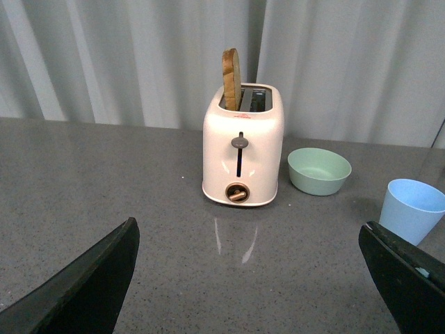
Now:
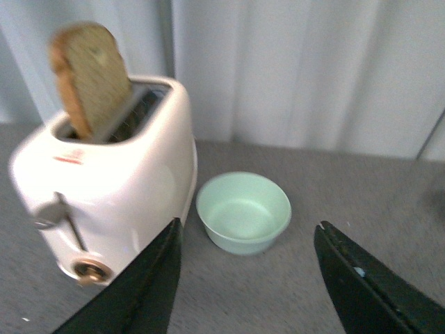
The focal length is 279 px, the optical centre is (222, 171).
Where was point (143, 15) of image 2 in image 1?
[240, 46]
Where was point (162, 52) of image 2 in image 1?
[247, 71]
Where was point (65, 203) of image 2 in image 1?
[243, 138]
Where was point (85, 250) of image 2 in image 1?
[239, 175]
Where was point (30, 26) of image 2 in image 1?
[157, 56]
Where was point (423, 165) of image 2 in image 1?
[437, 151]
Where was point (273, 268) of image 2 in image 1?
[342, 203]
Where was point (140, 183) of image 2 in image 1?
[279, 129]
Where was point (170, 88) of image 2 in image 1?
[269, 88]
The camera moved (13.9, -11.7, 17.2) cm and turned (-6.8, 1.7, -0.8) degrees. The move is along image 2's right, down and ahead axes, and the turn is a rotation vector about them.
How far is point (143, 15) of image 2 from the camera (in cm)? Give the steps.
In image 1: (240, 46)
Lens distortion: small
With the camera's turn undone = (240, 46) rotated by (6.8, -1.7, 0.8) degrees = (235, 4)
Shift in x = 235 - 143 = 92 px
Pixels from centre = 235 - 222 = 13 px
Depth = (focal length · move right - pixels from centre · move ahead) / shift = (279 · 13.9 - 13 · 17.2) / 92 = (3878.1 - 223.6) / 92 = 3654.5 / 92 = 39.7 cm
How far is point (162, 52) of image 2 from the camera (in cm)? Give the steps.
In image 1: (247, 71)
Lens distortion: small
With the camera's turn undone = (247, 71) rotated by (6.8, -1.7, 0.8) degrees = (241, 32)
Shift in x = 241 - 162 = 79 px
Pixels from centre = 241 - 222 = 19 px
Depth = (focal length · move right - pixels from centre · move ahead) / shift = (279 · 13.9 - 19 · 17.2) / 79 = (3878.1 - 326.8) / 79 = 3551.3 / 79 = 45.0 cm
